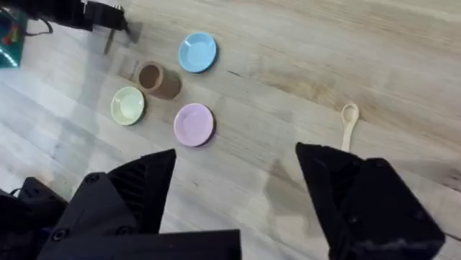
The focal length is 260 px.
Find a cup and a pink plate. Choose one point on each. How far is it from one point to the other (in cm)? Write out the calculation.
Cup: at (156, 78), depth ≈ 49.0 cm
Pink plate: at (192, 123), depth ≈ 48.3 cm
Gap across the image ≈ 10.9 cm
Depth gap = 49.0 - 48.3 = 0.7 cm
Distance = sqrt(gap across the image^2 + depth gap^2) = sqrt(10.9^2 + 0.7^2) = 10.9 cm
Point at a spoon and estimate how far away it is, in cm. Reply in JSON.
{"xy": [348, 123], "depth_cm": 40.2}
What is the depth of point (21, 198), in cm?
57.4
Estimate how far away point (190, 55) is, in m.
0.508
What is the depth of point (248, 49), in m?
0.476
